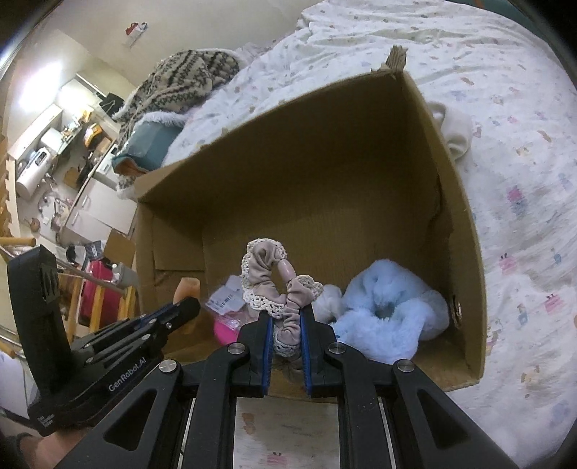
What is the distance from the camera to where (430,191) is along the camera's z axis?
133 millimetres

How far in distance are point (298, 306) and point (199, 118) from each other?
625 mm

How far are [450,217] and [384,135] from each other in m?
0.096

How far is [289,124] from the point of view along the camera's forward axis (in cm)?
14.0

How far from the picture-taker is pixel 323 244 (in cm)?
20.9

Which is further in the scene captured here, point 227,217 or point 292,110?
point 227,217

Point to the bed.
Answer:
(523, 152)

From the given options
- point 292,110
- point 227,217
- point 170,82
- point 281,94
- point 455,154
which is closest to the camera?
point 292,110

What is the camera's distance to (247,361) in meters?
0.076

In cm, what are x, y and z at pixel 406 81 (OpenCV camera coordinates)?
(7.0, -9.8, 8.7)

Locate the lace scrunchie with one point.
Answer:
(278,285)

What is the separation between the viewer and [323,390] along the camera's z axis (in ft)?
0.212

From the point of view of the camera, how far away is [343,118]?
0.445ft

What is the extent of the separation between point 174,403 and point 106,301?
68.08 inches

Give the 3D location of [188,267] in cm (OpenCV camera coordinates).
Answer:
(-12.4, 2.2, 25.9)

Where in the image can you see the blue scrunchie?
[390,314]

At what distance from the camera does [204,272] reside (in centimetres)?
28.2

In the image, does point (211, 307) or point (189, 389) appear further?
point (211, 307)

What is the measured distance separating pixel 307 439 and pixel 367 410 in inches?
6.78

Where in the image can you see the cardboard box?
(325,173)

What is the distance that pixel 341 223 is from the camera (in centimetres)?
20.2
